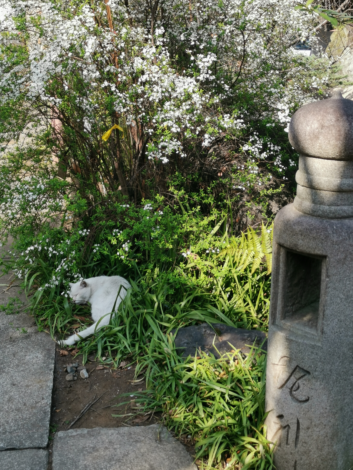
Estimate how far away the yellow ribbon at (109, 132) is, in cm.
485.5
